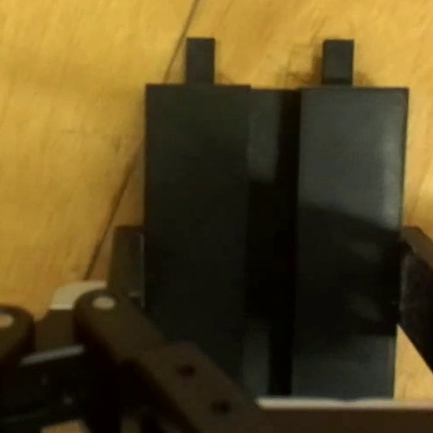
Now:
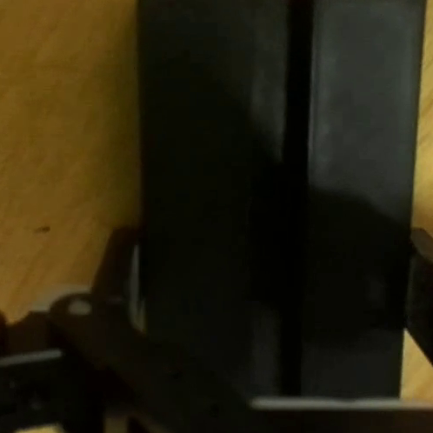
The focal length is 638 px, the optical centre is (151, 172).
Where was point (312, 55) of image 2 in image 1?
moved
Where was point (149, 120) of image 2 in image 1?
moved
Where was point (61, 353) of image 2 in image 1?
on the gripper
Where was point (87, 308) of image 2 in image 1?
on the gripper
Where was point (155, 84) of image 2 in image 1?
moved
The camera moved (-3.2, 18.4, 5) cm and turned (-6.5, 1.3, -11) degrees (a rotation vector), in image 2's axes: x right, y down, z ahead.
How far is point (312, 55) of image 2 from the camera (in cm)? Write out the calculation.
In image 1: it moved, so can't triangulate
Depth by eye ≈ 14.2 cm
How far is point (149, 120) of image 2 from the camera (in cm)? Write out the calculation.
In image 1: it moved, so can't triangulate
Depth by eye ≈ 14.5 cm
